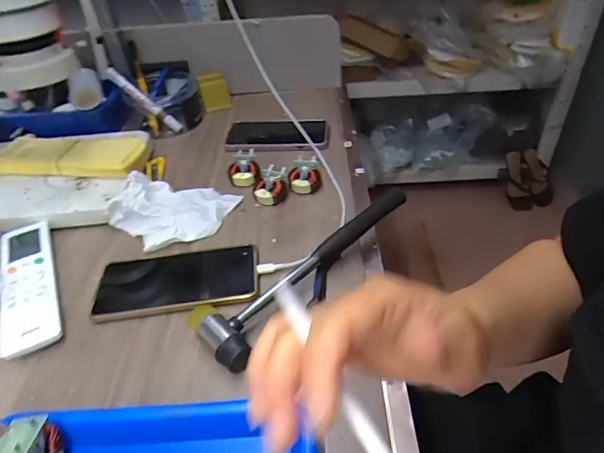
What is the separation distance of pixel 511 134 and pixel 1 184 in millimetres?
1543

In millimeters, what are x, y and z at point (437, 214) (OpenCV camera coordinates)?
(489, -44, 1519)

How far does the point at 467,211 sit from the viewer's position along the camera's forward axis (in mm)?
1563

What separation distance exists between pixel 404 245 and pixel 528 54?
29.44 inches

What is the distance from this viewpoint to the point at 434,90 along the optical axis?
140.2 cm

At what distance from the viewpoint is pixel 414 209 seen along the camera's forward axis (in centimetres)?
151.3

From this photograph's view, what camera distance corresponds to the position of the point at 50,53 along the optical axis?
1.571 ft

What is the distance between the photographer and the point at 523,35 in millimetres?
1377

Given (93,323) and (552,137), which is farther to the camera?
(552,137)

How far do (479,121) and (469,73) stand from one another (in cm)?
17.8

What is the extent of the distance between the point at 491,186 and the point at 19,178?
151.5 centimetres

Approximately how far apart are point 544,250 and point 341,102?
1.659ft

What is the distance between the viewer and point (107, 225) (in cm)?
53.5

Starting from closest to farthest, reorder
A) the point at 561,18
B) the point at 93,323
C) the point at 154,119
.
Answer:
1. the point at 93,323
2. the point at 154,119
3. the point at 561,18

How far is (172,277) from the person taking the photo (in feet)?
2.303

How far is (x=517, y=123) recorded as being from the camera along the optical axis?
59.46 inches

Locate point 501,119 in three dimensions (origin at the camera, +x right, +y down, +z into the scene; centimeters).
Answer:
(70.9, -38.0, 148.4)

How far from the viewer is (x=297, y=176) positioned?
22.12 inches

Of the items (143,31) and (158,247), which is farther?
(143,31)

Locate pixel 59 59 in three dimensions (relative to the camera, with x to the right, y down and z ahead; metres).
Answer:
(-0.268, -0.185, 0.490)

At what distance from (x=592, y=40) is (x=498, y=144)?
1.390ft

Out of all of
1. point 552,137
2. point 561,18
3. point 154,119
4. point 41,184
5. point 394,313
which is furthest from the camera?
point 552,137

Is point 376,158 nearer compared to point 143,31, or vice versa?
point 143,31
